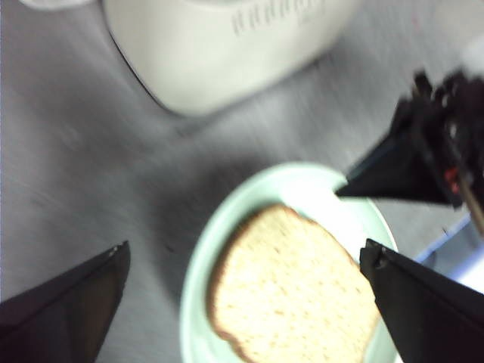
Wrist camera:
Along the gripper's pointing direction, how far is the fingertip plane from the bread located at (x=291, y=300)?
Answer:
Approximately 3.6 inches.
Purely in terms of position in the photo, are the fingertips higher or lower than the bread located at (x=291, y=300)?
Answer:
Higher.
